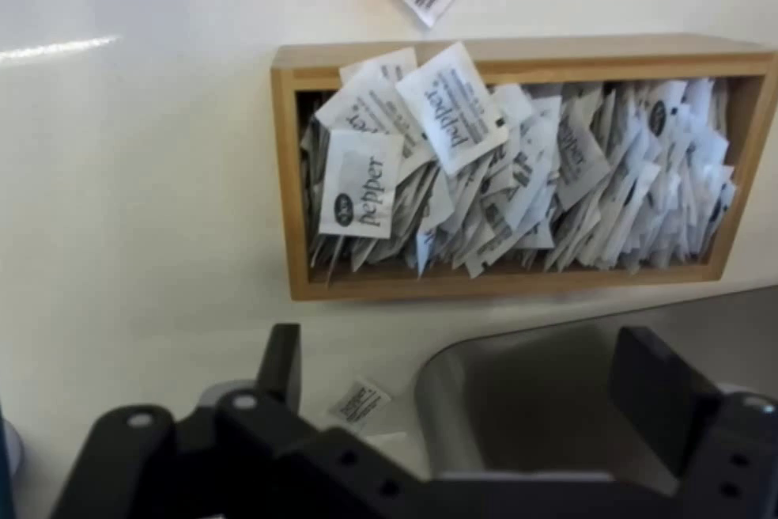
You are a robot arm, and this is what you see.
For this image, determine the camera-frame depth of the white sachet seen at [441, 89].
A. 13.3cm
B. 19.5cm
B
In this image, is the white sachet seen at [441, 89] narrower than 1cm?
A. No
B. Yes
A
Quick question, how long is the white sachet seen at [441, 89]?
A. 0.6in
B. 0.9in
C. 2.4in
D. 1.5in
D
